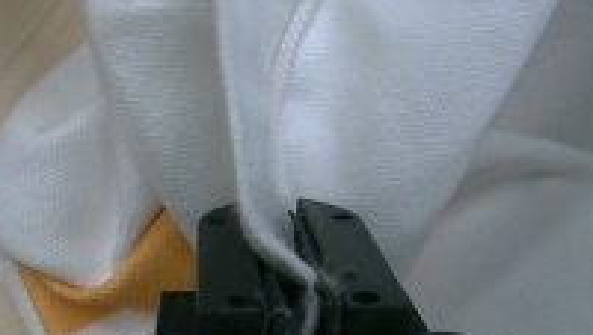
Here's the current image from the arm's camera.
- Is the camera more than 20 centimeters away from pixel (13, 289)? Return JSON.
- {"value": false}
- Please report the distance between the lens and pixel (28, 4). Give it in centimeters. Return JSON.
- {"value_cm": 13.8}
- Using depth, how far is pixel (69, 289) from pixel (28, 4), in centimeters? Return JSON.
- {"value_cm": 6.9}
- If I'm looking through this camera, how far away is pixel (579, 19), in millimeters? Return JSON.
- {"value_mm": 152}
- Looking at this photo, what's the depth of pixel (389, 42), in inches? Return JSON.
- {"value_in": 4.1}
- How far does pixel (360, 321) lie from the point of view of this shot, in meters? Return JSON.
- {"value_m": 0.076}
